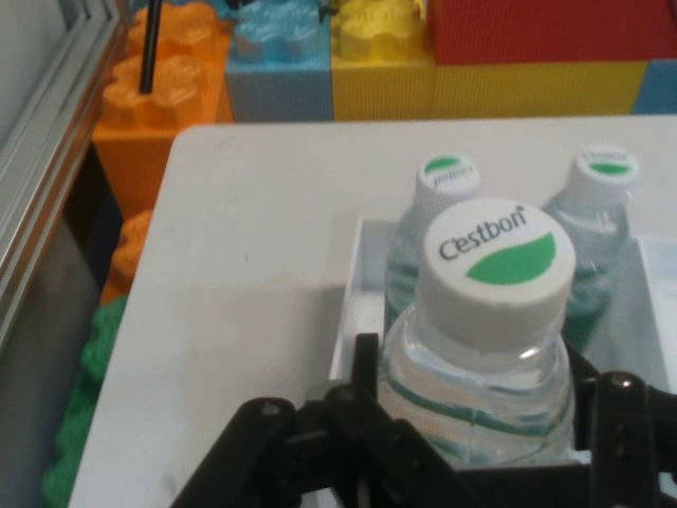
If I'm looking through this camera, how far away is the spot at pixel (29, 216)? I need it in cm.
Depth: 66.7 cm.
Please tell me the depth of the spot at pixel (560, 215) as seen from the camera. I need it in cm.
Its depth is about 34.9 cm.
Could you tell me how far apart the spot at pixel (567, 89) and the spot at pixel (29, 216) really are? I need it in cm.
I'd say 72.1 cm.
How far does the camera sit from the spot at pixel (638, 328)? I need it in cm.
Roughly 41.9 cm from the viewpoint.
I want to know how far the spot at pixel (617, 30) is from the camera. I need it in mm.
It's roughly 852 mm from the lens.
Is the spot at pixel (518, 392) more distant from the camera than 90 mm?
yes
